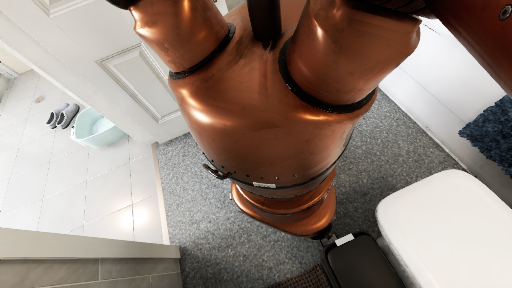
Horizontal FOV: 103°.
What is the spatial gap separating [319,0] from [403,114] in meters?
1.392

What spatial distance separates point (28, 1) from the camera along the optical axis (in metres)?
0.706

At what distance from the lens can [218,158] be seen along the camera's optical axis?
373 millimetres

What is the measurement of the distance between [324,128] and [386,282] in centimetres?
65.1

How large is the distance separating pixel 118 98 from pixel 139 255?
0.805 m

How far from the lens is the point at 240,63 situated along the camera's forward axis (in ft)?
1.075

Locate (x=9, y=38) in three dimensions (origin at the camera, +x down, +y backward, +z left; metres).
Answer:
(-0.411, -0.794, 0.961)

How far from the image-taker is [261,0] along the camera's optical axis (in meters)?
0.287

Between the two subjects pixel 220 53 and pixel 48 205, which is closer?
pixel 220 53

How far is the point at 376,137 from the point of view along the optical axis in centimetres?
125.7

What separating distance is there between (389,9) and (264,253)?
43.69 inches

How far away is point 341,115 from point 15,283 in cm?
75.8

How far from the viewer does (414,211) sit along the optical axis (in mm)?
646

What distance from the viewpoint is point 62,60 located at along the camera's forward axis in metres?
0.878

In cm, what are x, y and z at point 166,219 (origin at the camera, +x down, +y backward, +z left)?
(45.7, -123.4, 54.2)

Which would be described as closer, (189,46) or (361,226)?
(189,46)

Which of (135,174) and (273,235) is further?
(135,174)

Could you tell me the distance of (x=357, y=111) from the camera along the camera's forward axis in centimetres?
28.8

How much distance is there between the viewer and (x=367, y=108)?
0.295 meters

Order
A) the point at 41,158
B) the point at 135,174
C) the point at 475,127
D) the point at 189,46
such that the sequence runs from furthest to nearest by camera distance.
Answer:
the point at 41,158 → the point at 135,174 → the point at 475,127 → the point at 189,46

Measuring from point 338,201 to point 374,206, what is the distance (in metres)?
0.178

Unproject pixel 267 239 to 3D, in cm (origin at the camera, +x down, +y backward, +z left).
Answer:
(50.9, -108.5, -6.1)

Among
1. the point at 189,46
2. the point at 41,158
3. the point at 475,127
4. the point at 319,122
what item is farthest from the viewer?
the point at 41,158
